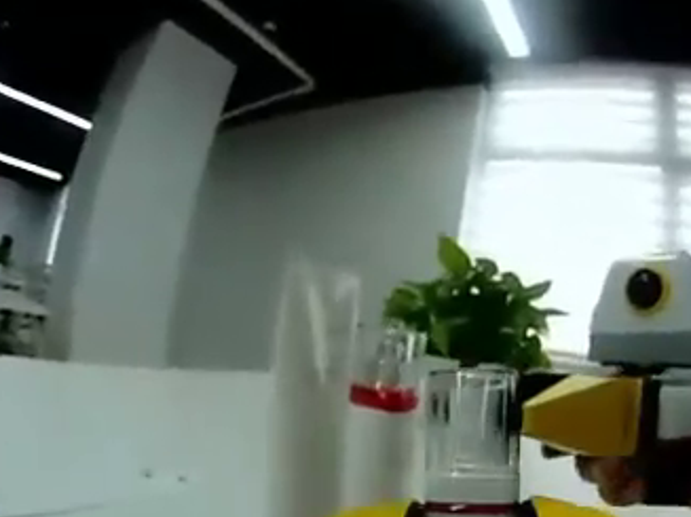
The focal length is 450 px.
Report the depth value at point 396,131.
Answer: 297.3 centimetres
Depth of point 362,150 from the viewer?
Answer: 309.2 centimetres
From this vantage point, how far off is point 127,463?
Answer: 37.3 centimetres
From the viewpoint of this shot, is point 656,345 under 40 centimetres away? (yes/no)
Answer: yes
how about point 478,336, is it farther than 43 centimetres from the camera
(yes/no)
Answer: yes
